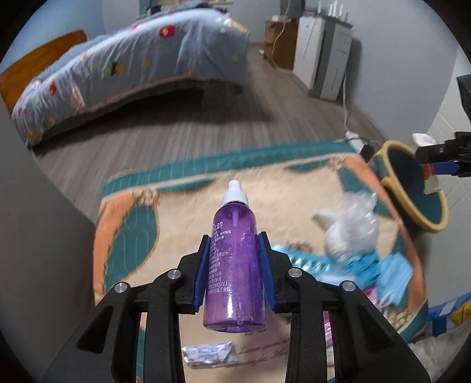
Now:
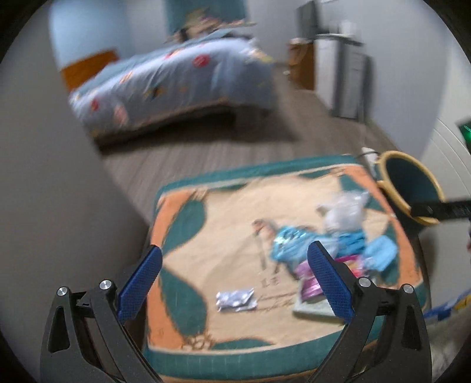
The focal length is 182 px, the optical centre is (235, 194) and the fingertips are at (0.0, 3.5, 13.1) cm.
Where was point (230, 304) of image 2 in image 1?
[203, 361]
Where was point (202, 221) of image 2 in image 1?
[154, 238]
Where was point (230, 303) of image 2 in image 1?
[203, 360]
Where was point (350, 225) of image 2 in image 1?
[362, 245]
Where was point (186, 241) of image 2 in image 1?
[133, 269]
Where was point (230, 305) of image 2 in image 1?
[202, 362]
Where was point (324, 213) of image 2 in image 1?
[325, 225]
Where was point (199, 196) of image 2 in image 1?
[147, 199]
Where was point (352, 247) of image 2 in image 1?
[364, 276]
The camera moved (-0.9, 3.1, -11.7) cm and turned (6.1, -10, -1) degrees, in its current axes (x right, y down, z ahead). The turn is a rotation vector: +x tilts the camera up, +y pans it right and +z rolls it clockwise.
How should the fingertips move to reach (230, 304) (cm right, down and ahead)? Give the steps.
Match in image 1: (203, 361)
Lens distortion: too large to triangulate
Depth ~ 23.4 cm
Right of the camera ~ -0.8 cm
Down from the camera ~ 16.2 cm
From the fingertips = (right, down, depth) - fingertips = (-0.8, 16.2, 23.4) - (0.0, 3.5, 13.1) = (-0.8, 12.7, 10.3) cm
Between the fingers? no
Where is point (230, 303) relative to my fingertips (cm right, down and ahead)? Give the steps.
Match in image 1: (203, 360)
Lens distortion: too large to triangulate
Depth ~ 23.5 cm
Right of the camera ~ -0.7 cm
Down from the camera ~ 16.0 cm
From the fingertips = (right, down, depth) - fingertips = (-0.7, 16.0, 23.5) - (0.0, 3.5, 13.1) = (-0.7, 12.5, 10.4) cm
Between the fingers? no
